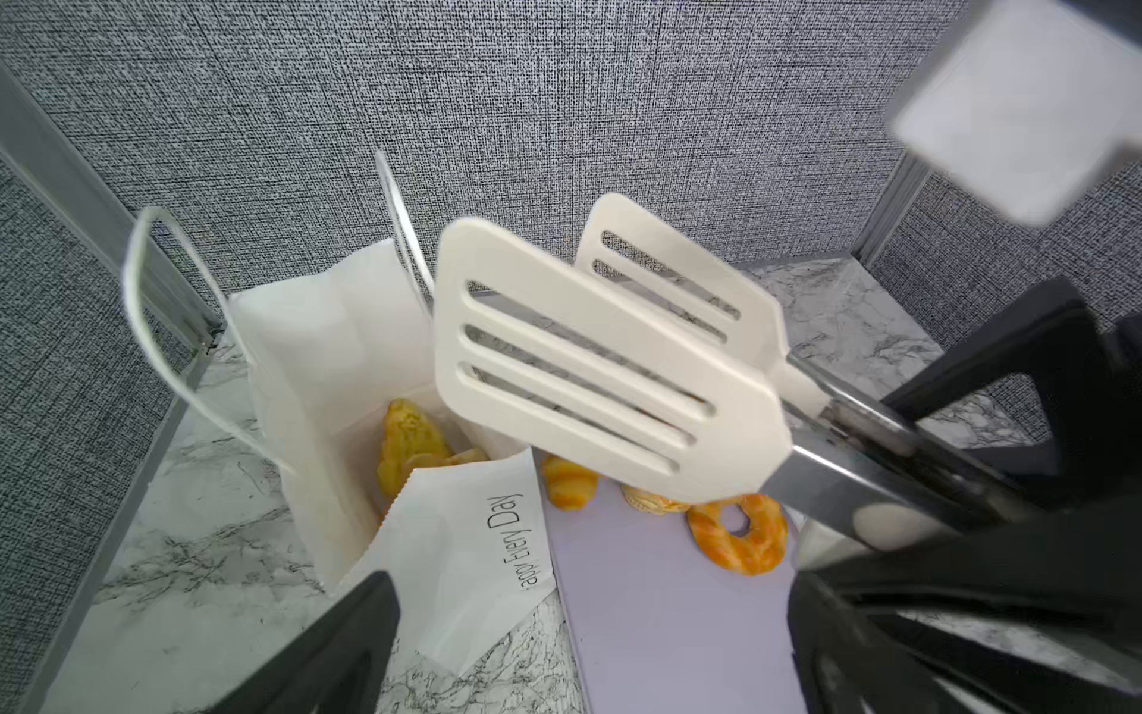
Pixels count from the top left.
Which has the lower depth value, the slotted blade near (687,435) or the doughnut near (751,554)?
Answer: the slotted blade
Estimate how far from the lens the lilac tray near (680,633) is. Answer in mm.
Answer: 384mm
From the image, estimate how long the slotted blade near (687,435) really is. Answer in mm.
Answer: 90mm
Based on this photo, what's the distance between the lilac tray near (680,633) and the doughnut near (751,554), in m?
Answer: 0.10m
